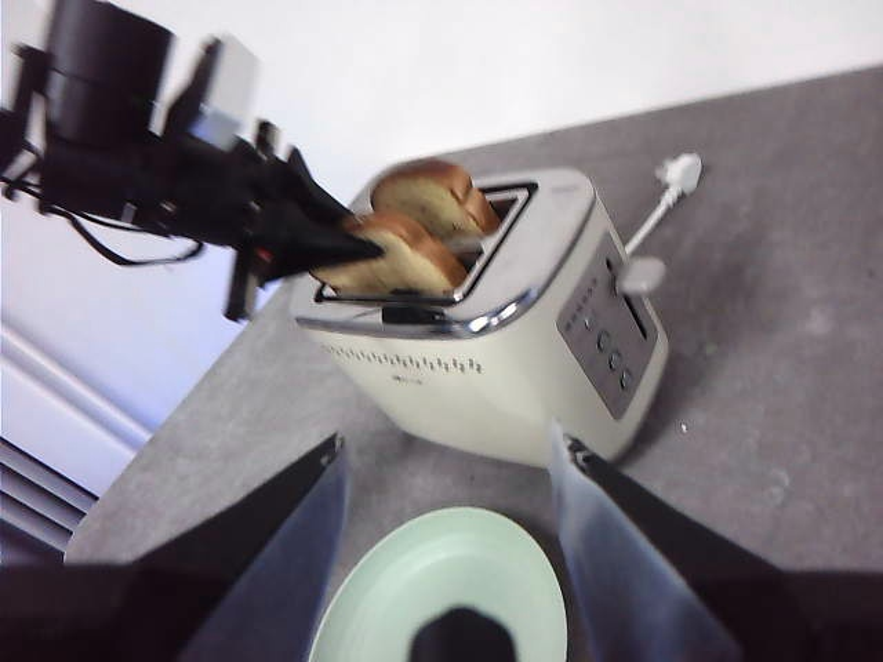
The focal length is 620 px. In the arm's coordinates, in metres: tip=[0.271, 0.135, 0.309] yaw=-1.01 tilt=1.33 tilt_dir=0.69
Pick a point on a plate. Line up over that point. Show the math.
Plate: pixel (402, 581)
Going straight down, the gripper lands: below the image
Offset right in the image ≈ -0.194 m
Offset up in the image ≈ 0.184 m
Image right, in the arm's axes = (cos(yaw), sin(yaw)) = (cos(-1.01), sin(-1.01)) = (0.532, -0.847)
Image up, in the arm's axes = (-sin(yaw), cos(yaw)) = (0.847, 0.532)
Move = offset right × image right + offset up × image up = -0.194 × (0.532, -0.847) + 0.184 × (0.847, 0.532) = (0.053, 0.262) m
Target = tip + move = (0.271, 0.135) + (0.053, 0.262) = (0.324, 0.397) m
Distance to move = √(0.053² + 0.262²) = 0.267 m
Lined up before moving (within 0.02 m)? 0.267 ≥ 0.02, so no
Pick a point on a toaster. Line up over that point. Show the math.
Toaster: pixel (483, 373)
Going straight down, the gripper lands: below the image
Offset right in the image ≈ -0.051 m
Offset up in the image ≈ 0.203 m
Image right, in the arm's axes = (cos(yaw), sin(yaw)) = (cos(-1.01), sin(-1.01)) = (0.532, -0.847)
Image up, in the arm's axes = (-sin(yaw), cos(yaw)) = (0.847, 0.532)
Move = offset right × image right + offset up × image up = -0.051 × (0.532, -0.847) + 0.203 × (0.847, 0.532) = (0.145, 0.151) m
Target = tip + move = (0.271, 0.135) + (0.145, 0.151) = (0.416, 0.286) m
Distance to move = √(0.145² + 0.151²) = 0.209 m
Lined up before moving (within 0.02 m)? 0.209 ≥ 0.02, so no
